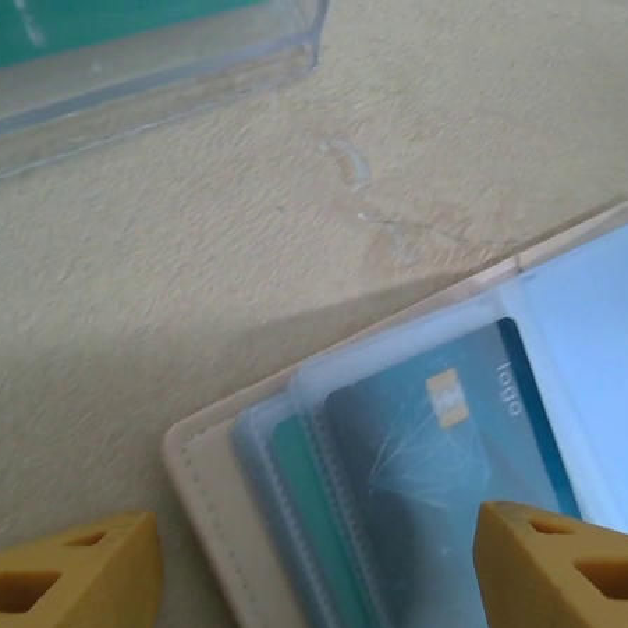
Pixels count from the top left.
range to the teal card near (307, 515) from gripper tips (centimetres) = 0.6
